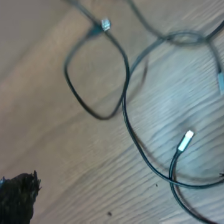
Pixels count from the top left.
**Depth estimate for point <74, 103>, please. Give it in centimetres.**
About 35.9cm.

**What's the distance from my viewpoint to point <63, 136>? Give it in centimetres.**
Somewhere near 37.4cm.

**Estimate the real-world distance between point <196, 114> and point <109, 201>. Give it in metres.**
approx 0.201m

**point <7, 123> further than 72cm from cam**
nope

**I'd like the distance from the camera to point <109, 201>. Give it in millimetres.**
337mm or so.

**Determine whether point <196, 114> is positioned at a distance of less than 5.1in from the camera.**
nope

